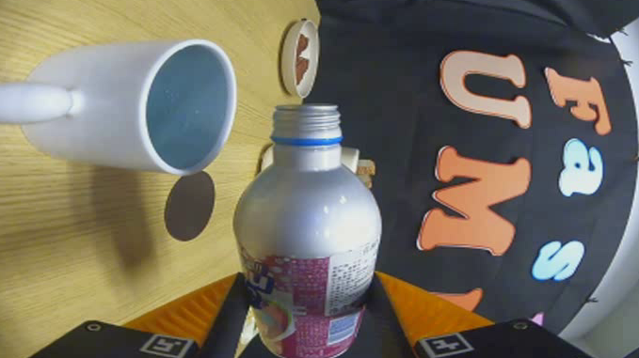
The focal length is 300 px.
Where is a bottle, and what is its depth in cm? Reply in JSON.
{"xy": [306, 225], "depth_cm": 10.5}
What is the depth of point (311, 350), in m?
0.13
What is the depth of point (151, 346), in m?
0.07
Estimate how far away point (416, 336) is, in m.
0.08
